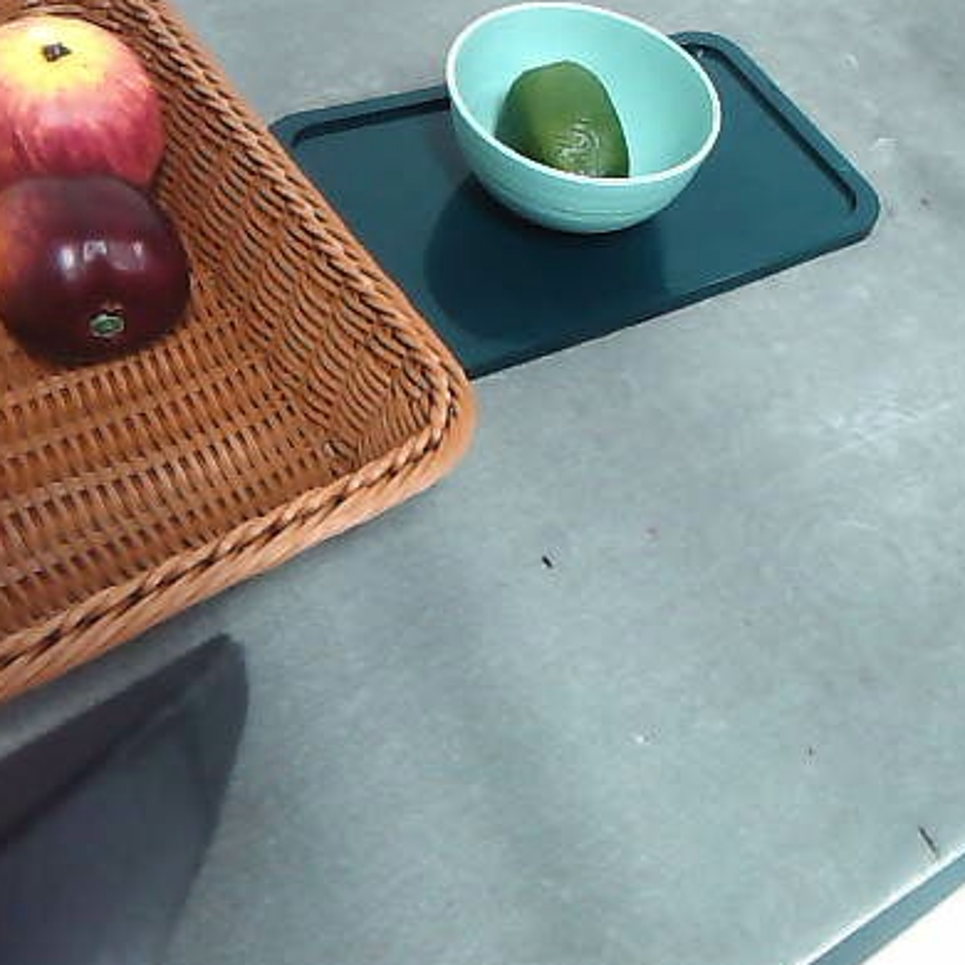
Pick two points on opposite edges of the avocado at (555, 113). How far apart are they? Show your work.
Actual size: about 5.7 cm
Edges: (504, 96), (622, 135)
Apparent size = sqrt((622 - 504)^2 + (135 - 96)^2) = 124 px
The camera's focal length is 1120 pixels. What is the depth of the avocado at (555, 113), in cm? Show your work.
Depth = focal length * actual size / apparent size = 1120 * 5.7 / 124 = 51.5 cm
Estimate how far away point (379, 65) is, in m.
0.552
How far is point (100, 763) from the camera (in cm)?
9.4
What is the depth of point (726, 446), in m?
0.454
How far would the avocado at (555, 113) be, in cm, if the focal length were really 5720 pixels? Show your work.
Depth = focal length * actual size / apparent size = 5720 * 5.7 / 124 = 262.9 cm
